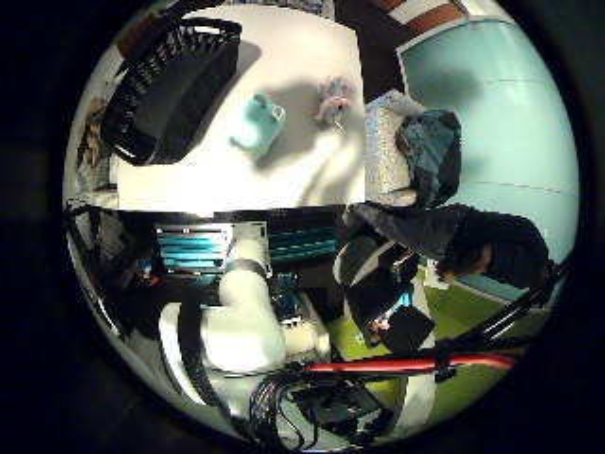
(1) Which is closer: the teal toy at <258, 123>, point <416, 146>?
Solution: The teal toy at <258, 123>
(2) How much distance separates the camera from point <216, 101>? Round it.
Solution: ~27 centimetres
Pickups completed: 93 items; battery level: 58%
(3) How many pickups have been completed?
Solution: The robot has completed 93 item pickups.
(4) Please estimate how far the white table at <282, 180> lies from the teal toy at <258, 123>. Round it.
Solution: ~16 centimetres
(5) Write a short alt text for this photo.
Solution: A fisheye view of a robot arm beside a white table holding a black basket and two small items.
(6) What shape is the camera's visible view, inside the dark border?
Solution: Roughly circular
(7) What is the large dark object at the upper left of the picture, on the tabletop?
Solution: A black basket
